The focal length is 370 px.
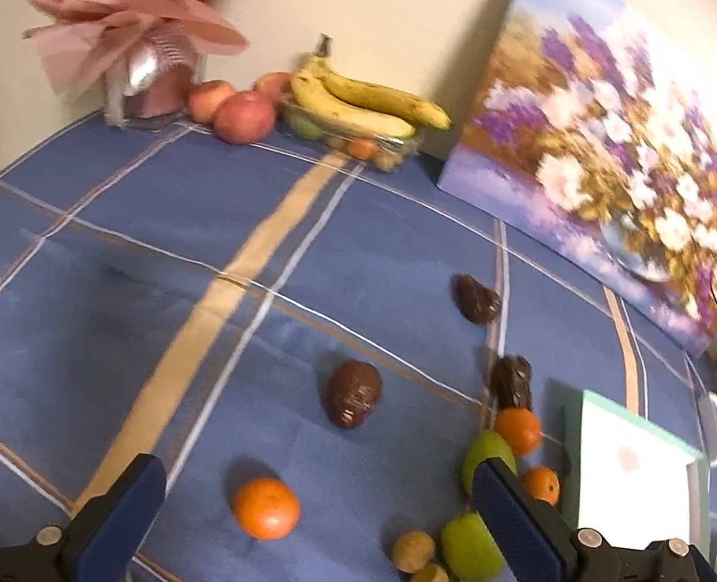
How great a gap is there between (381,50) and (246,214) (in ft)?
1.051

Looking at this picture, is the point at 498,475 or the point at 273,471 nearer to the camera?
the point at 498,475

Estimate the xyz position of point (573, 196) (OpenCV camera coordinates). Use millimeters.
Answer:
(285, -134, 420)

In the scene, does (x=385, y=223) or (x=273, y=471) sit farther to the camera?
(x=385, y=223)

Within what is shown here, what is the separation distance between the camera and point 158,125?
40.8 centimetres

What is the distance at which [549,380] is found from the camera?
12.04 inches

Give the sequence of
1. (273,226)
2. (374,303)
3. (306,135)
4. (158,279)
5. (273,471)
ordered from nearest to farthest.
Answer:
(273,471)
(158,279)
(374,303)
(273,226)
(306,135)

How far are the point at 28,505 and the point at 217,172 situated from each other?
0.352 m

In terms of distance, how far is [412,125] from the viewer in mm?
440

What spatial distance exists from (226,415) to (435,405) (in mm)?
146

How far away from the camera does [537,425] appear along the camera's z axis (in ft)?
0.759

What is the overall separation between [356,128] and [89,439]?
41.2 centimetres

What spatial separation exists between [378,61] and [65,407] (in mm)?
529

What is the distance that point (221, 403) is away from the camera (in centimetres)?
21.1

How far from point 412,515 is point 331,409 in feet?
0.285

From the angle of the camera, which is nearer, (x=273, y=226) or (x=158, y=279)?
(x=158, y=279)

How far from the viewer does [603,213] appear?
1.364ft

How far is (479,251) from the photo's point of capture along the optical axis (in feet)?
1.292

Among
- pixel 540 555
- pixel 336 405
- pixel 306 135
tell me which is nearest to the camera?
pixel 540 555

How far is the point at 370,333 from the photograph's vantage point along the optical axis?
0.279 meters

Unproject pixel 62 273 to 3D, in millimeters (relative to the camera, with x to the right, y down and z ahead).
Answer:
(-240, -25, 233)

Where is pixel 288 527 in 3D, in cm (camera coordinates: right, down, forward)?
(-3.4, 12.1, 15.9)

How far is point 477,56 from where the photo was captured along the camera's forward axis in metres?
0.413
